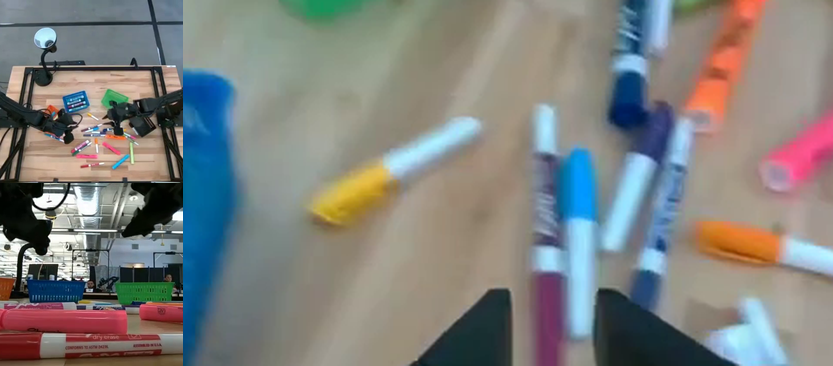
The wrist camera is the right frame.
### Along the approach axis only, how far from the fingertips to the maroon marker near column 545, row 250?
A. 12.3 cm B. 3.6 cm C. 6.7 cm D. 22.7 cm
A

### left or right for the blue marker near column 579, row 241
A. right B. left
A

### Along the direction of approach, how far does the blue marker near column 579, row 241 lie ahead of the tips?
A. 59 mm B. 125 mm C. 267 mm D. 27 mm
B

